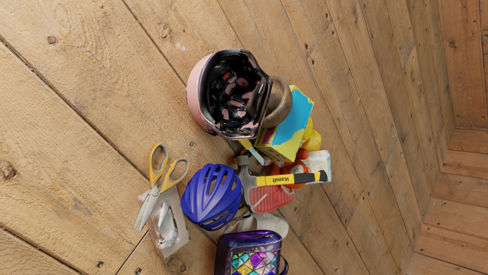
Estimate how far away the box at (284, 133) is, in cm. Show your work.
Edges: (308, 97), (270, 157)
True size parallel to the image plane: about 22.3 cm
Size in pixels = sqrt((308 - 270)^2 + (157 - 97)^2) = 71 px
Focal length: about 350 px
Distance from the camera = focal length * true size / size in pixels = 350 * 22.3 / 71 = 109.9 cm
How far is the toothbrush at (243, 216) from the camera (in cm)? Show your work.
Edges: (224, 233), (266, 193)
True size parallel to the image plane: about 18.0 cm
Size in pixels = sqrt((266 - 224)^2 + (233 - 193)^2) = 58 px
Distance from the camera = focal length * true size / size in pixels = 350 * 18.0 / 58 = 108.6 cm
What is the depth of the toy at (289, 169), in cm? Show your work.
Edges: (300, 147), (300, 187)
True size parallel to the image plane: about 13.5 cm
Size in pixels = 187 - 147 = 40 px
Distance from the camera = focal length * true size / size in pixels = 350 * 13.5 / 40 = 118.1 cm
